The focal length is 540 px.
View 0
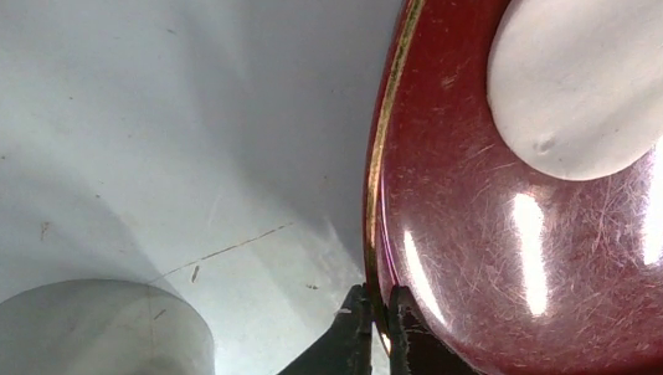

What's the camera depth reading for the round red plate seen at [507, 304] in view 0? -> 0.180 meters
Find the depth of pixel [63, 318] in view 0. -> 0.135 meters
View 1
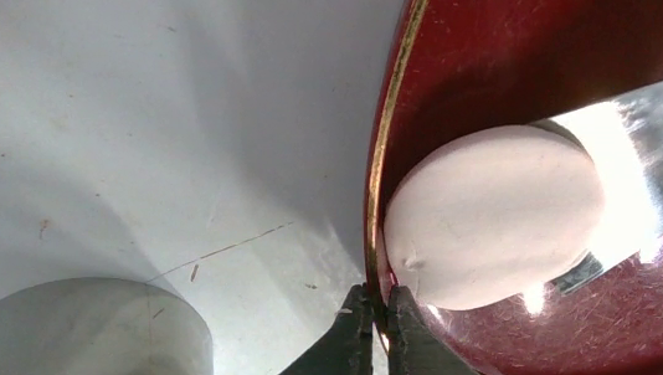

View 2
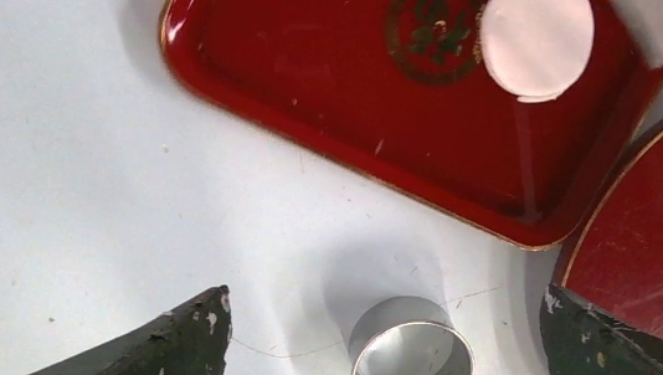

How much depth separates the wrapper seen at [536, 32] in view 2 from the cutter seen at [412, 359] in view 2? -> 0.046 meters
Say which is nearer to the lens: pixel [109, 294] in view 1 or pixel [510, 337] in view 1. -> pixel [109, 294] in view 1
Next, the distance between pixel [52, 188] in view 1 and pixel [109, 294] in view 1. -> 0.031 meters
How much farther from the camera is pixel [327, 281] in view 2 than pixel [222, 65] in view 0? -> 0.188 meters
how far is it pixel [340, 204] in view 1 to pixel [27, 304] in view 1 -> 0.083 meters
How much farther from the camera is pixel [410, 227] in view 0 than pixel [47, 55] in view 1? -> 0.038 meters
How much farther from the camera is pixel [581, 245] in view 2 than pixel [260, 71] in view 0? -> 0.185 meters
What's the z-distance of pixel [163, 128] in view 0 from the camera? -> 0.127 meters
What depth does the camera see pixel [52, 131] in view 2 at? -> 0.282 meters
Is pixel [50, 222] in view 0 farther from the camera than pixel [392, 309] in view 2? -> no
